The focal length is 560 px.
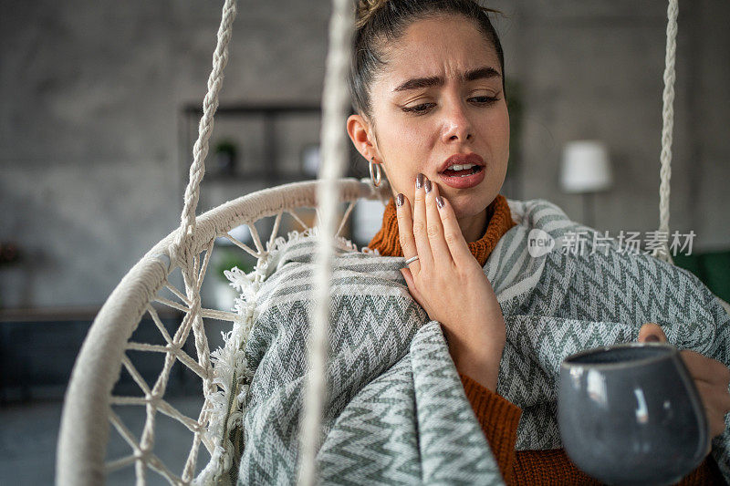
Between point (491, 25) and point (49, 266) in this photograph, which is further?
point (49, 266)

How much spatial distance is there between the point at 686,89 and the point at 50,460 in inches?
187

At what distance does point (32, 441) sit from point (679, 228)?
179 inches

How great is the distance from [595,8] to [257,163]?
2767 mm

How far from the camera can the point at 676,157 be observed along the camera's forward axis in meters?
4.25

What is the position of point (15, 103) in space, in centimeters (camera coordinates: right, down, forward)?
(-246, -98, 391)

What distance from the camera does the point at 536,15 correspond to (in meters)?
4.18

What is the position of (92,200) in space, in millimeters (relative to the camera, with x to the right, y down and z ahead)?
(-1951, -307, 3979)

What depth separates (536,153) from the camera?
4270mm

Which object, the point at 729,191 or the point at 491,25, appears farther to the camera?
the point at 729,191

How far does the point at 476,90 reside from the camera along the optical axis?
833 mm

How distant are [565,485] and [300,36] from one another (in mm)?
3896

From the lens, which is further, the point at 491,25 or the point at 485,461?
the point at 491,25

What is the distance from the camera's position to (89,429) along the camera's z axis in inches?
17.1

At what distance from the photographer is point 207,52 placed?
13.2ft

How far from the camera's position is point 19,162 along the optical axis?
394 cm

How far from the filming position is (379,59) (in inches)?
34.5

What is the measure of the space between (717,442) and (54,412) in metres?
3.47

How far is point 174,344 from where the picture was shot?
647 mm

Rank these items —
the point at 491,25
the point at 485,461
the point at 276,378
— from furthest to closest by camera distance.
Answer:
the point at 491,25, the point at 276,378, the point at 485,461

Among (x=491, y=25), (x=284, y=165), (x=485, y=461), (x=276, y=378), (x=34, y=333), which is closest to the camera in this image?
(x=485, y=461)

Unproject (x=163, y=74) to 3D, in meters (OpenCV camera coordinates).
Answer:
(-1.45, -1.22, 4.00)

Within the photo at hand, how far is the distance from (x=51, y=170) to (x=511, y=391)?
162 inches
